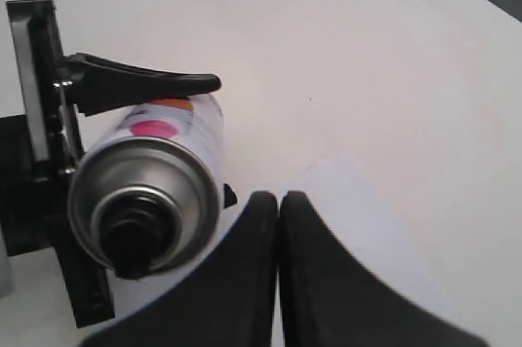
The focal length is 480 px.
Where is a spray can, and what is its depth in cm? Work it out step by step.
Pixel: (145, 197)
Edge pixels: (71, 186), (221, 186)
Span in pixels = 221 - 71 = 150 px
True span ~ 6.0 cm
Depth = focal length * true span / span in pixels = 480 * 6.0 / 150 = 19.2 cm
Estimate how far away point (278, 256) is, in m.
0.10
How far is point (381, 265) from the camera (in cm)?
31.4
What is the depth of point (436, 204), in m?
0.34
